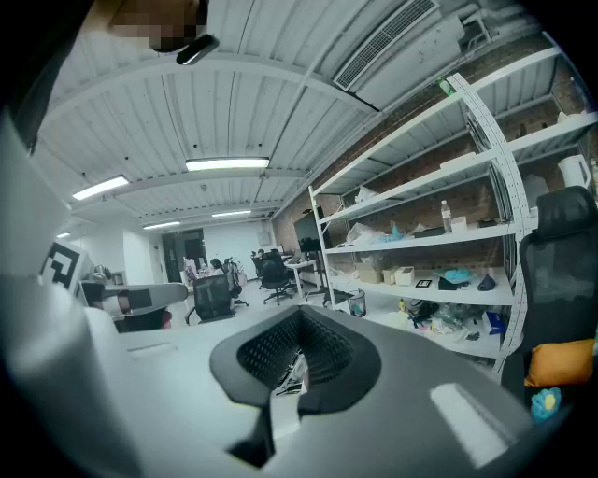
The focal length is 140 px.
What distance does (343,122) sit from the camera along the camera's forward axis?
1742 mm

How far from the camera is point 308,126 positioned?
69.81 inches

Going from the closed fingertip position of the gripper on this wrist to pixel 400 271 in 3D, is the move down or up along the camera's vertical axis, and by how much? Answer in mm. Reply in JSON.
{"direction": "down", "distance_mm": 272}

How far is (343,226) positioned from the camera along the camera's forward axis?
235.4cm

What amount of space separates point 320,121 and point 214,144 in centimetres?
159.2

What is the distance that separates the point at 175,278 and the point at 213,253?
173.1cm

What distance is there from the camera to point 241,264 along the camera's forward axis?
9.708ft

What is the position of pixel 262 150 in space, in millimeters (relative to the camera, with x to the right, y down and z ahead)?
(-666, -1424, 2103)

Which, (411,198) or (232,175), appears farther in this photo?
(232,175)

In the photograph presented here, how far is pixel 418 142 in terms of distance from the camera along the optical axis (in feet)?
2.926

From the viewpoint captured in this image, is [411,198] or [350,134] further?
[350,134]

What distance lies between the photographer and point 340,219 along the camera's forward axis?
2.208 meters

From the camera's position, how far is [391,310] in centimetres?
132.7

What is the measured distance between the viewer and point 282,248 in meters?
4.456

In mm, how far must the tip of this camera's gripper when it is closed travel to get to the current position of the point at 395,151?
1550

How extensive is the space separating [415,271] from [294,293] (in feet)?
8.317

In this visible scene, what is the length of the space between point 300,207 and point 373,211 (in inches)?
84.17

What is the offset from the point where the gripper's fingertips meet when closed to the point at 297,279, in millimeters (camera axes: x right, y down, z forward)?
(-79, 875, 2743)

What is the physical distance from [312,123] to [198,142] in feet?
5.463

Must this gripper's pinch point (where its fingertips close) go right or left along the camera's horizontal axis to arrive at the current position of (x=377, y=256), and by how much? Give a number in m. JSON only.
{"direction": "right", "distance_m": 0.777}

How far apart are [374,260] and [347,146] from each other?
1.690 meters

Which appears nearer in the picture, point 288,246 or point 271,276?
point 271,276

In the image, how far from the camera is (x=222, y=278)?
1.623 m

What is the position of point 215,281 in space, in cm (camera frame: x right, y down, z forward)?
(-109.5, 58.7, 156.8)

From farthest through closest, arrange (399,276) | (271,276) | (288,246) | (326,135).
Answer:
(288,246) > (271,276) > (326,135) > (399,276)

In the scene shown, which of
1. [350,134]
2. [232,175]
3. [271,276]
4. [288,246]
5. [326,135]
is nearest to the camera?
[350,134]

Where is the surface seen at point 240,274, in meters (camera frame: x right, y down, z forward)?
(-1.342, 0.852, 2.877)
